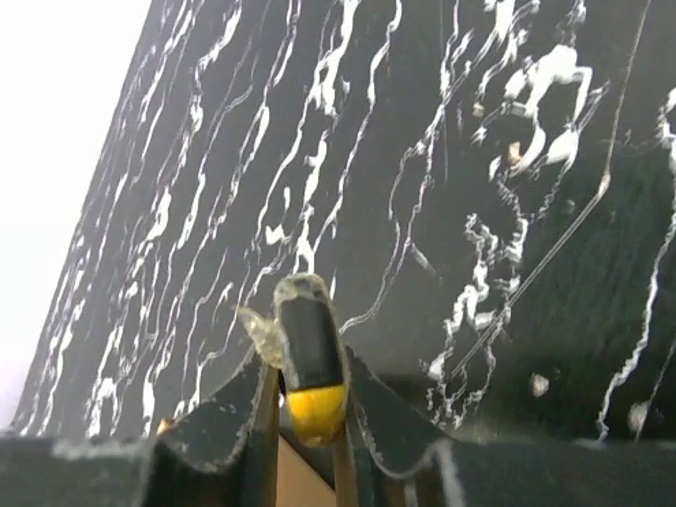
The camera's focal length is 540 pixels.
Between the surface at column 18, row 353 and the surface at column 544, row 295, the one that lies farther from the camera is the surface at column 18, row 353.
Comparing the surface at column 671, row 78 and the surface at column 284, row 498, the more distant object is the surface at column 284, row 498.
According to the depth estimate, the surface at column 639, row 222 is 14.8 cm from the camera.
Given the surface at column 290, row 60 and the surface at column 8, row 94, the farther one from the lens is the surface at column 8, row 94.
